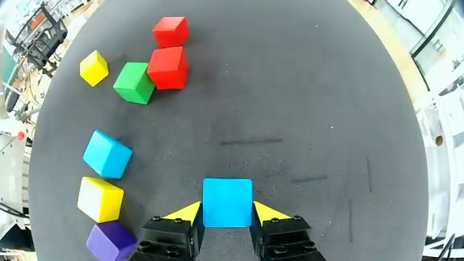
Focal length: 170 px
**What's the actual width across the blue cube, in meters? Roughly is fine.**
0.03 m

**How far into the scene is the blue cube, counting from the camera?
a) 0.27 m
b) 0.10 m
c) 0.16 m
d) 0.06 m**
b

